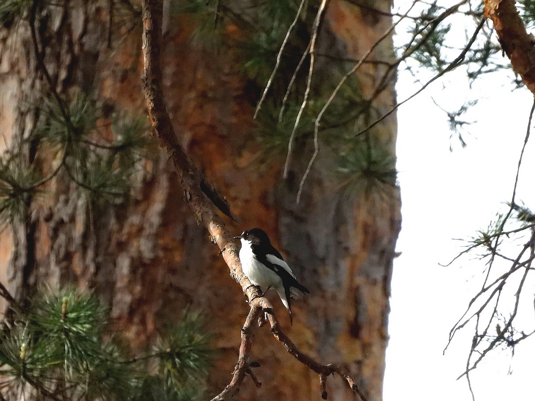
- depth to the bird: 4.1 feet.
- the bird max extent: 0.4 feet.
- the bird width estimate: 0.2 feet.
